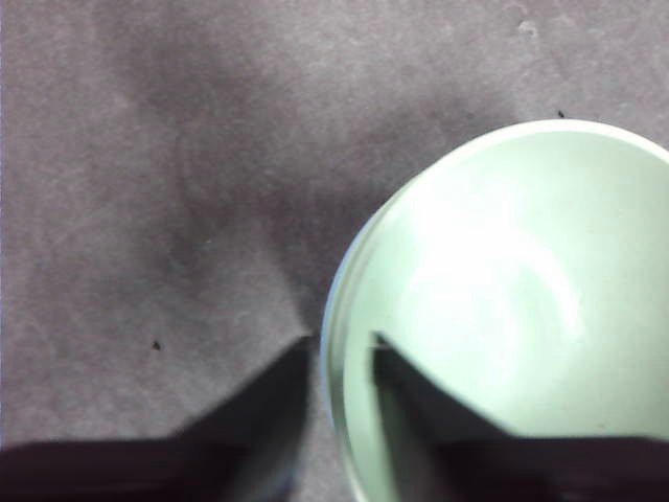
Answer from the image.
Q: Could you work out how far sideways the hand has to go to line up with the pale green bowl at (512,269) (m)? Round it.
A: About 0.07m to the right, I think.
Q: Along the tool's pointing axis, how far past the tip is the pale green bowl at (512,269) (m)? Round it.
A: Estimated 0.08m.
